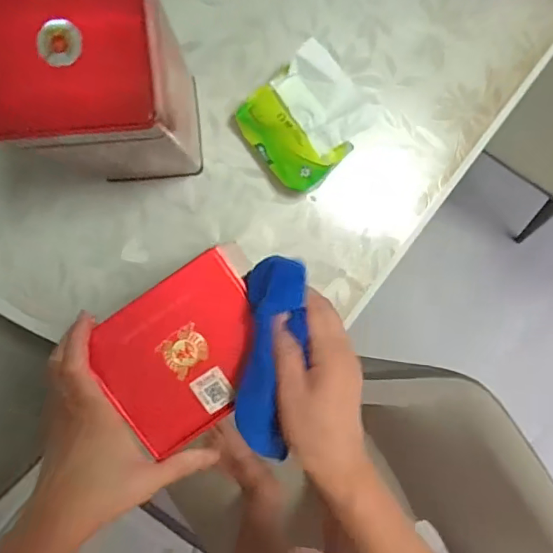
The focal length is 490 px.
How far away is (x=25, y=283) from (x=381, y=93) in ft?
1.693

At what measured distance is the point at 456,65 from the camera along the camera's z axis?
0.627 metres

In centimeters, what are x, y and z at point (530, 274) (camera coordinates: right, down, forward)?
(78.6, -0.7, 151.4)

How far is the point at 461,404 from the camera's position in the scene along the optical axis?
632 millimetres

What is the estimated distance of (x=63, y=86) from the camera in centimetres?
34.5

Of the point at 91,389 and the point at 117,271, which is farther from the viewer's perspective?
the point at 117,271

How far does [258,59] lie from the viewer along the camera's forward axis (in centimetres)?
61.8

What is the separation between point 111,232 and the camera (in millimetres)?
619

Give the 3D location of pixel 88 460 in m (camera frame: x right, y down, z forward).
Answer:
(-0.127, 0.124, 0.329)

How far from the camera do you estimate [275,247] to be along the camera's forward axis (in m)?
0.643

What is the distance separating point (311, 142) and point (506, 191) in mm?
1188

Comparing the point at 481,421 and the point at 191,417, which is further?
the point at 481,421

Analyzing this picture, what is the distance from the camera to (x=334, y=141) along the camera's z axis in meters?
0.559

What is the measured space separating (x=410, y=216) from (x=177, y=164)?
30.2cm

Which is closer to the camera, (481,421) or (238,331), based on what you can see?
(238,331)

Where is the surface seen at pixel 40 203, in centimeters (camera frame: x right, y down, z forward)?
(-29.3, -9.1, 60.6)

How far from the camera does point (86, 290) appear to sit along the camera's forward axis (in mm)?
624

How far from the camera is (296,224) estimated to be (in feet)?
2.096

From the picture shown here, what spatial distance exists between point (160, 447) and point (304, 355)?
0.131m

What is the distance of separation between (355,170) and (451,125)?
0.138 m
